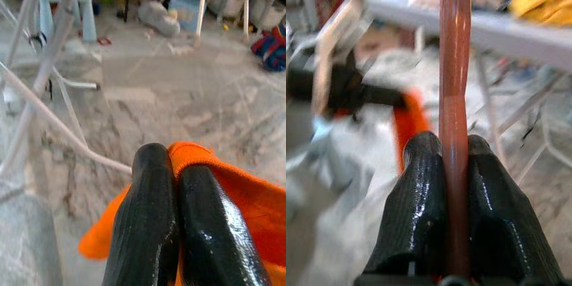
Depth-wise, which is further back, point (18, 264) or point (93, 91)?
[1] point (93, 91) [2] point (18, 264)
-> [1] point (93, 91)
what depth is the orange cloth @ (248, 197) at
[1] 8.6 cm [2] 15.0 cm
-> [1] 8.6 cm
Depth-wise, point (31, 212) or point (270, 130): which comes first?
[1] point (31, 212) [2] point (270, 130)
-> [1] point (31, 212)
